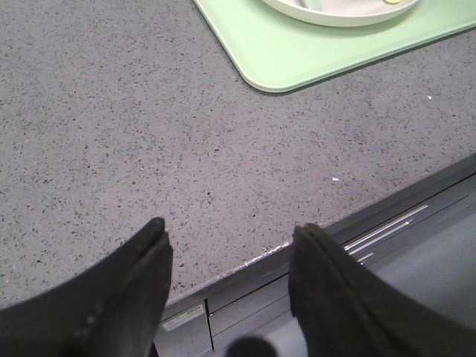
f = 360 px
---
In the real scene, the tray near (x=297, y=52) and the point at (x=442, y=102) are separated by 145 millimetres, point to point.
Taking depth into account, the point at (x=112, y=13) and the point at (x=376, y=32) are 285 millimetres apart.
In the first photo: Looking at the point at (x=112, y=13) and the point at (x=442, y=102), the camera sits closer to the point at (x=442, y=102).
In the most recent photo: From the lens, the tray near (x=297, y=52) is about 372 millimetres away.
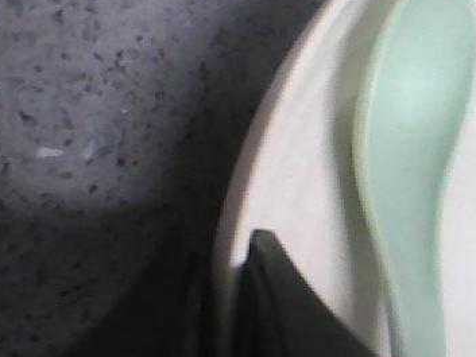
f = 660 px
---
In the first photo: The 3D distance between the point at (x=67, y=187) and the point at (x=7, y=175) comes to 50 millimetres.
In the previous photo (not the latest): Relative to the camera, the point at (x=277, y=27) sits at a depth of 392 millimetres.
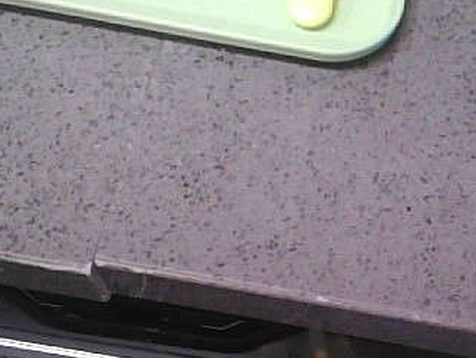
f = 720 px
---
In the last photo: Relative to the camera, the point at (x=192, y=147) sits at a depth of 329 millimetres.
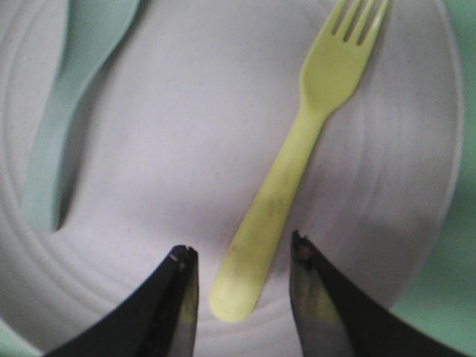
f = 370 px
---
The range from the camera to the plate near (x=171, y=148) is 179 millimetres.
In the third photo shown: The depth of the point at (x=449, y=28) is 353 millimetres.
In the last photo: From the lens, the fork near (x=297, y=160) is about 164 millimetres away.
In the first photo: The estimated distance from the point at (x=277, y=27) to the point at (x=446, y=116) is 189 millimetres.
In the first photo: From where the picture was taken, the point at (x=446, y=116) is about 337 millimetres away.
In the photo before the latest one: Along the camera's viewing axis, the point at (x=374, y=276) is 296 millimetres out.
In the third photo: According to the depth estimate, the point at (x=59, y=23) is 363 millimetres from the camera.
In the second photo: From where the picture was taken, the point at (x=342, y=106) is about 160 millimetres away.
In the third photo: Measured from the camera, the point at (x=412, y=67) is 343 millimetres away.
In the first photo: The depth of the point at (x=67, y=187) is 287 millimetres.
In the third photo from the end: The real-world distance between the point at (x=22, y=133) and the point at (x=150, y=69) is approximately 31 millimetres.
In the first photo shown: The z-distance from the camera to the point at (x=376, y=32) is 392 millimetres.
